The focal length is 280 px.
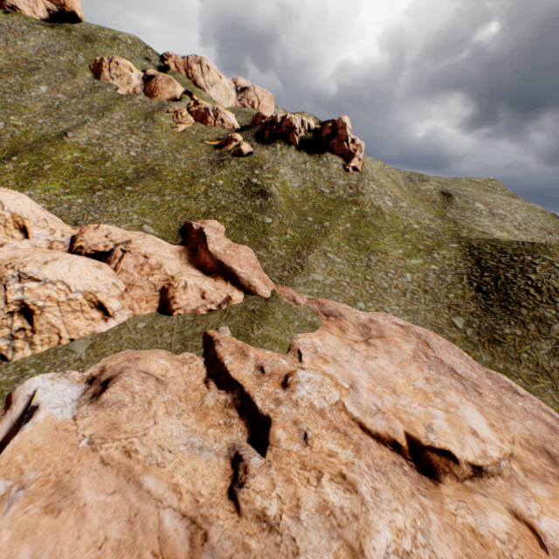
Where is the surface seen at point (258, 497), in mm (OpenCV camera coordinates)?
(-871, 9247, 11859)

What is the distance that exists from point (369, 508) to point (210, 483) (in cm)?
701

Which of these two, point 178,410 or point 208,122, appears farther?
point 208,122

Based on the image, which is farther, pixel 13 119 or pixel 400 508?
pixel 13 119

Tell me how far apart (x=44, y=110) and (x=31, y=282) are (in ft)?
194

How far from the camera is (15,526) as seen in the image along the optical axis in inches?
407

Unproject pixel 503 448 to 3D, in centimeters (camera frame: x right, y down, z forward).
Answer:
(1413, 1066, 1762)

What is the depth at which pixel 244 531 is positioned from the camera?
35.4 feet

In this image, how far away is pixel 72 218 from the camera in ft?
121

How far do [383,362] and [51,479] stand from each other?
2117 centimetres

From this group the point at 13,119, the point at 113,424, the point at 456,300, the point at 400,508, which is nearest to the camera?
the point at 400,508

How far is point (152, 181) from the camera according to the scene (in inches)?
1866

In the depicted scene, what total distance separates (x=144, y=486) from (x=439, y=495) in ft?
48.5

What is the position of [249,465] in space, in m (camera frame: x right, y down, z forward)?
(-1.44, 8.91, 13.36)

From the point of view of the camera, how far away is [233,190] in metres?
47.3

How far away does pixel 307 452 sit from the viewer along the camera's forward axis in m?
13.8

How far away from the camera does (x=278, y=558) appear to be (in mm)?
10078

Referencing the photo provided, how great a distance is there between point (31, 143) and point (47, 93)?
2295 centimetres

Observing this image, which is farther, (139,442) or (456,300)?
(456,300)

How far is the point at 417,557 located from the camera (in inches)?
450

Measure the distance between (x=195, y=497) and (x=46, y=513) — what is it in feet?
18.0

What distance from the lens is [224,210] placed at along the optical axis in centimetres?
4322

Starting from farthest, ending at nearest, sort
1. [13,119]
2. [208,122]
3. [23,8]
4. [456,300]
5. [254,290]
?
[23,8] → [208,122] → [13,119] → [456,300] → [254,290]
